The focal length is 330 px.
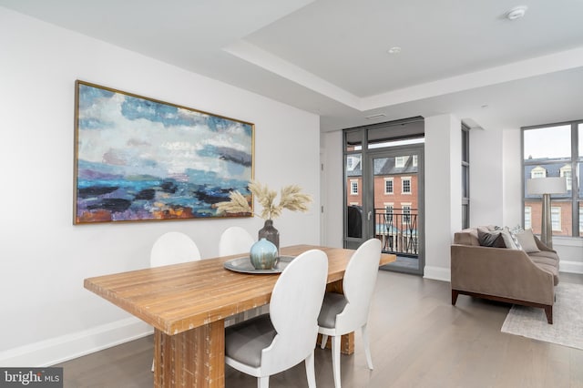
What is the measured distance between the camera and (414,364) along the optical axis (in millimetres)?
2344

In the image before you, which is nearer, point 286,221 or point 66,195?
point 66,195

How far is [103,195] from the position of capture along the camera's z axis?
2.65 m

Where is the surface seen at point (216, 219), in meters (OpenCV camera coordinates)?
(-0.80, 0.28, 3.51)

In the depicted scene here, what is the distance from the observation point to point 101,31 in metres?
2.53

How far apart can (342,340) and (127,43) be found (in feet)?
9.65

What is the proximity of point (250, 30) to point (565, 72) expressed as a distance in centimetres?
312

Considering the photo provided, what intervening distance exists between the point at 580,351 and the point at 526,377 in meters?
0.80

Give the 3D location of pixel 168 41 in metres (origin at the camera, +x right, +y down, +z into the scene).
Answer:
(-1.00, -1.25, 2.70)

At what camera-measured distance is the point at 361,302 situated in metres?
2.11

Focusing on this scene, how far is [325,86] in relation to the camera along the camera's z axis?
4.05 meters

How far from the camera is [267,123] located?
13.6ft

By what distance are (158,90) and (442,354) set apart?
129 inches

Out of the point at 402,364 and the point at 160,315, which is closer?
the point at 160,315

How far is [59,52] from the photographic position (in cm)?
247

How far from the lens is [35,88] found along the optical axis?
2.35 meters

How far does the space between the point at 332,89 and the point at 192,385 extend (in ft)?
11.6

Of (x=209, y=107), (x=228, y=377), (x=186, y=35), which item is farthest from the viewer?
(x=209, y=107)

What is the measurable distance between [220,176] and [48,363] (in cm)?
205

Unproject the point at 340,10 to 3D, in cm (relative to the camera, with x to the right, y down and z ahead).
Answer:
(38, -141, 254)

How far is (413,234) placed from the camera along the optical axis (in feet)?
18.4

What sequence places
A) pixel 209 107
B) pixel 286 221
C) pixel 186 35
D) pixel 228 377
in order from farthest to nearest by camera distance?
pixel 286 221
pixel 209 107
pixel 186 35
pixel 228 377
